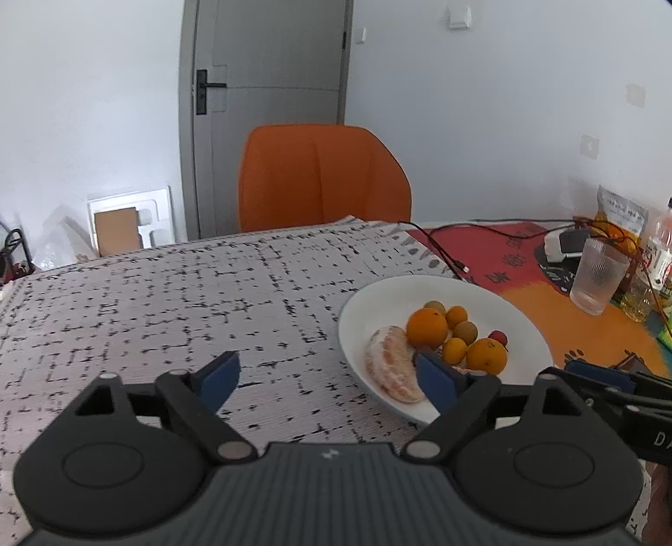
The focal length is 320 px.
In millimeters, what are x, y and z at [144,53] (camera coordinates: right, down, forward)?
(-897, -1049, 1055)

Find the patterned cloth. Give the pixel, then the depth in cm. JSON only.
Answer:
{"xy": [160, 302], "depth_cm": 32.6}

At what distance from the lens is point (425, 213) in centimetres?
123.0

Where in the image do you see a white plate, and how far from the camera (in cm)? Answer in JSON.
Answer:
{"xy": [523, 320], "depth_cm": 29.4}

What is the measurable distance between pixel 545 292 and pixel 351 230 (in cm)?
34.4

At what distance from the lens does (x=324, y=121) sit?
1636mm

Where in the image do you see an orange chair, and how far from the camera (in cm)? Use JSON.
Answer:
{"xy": [324, 177], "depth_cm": 80.6}

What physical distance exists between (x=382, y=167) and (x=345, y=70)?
1080 millimetres

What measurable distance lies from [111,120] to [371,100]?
4.228ft

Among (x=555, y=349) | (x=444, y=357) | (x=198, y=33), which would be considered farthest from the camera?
(x=198, y=33)

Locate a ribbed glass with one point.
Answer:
(599, 276)

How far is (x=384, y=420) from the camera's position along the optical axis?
0.23m

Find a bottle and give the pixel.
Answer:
(661, 250)

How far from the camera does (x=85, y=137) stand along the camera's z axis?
1.11m

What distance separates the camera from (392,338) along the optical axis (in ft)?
0.92

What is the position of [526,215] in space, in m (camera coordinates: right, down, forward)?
(0.550, -0.167, 0.802)

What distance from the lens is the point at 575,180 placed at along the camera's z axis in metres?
0.63

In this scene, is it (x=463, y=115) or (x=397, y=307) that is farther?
(x=463, y=115)

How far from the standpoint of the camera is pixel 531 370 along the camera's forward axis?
24.8 cm

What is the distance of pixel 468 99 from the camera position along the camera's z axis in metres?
0.89

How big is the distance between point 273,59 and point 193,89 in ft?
1.40

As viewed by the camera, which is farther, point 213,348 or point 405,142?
point 405,142
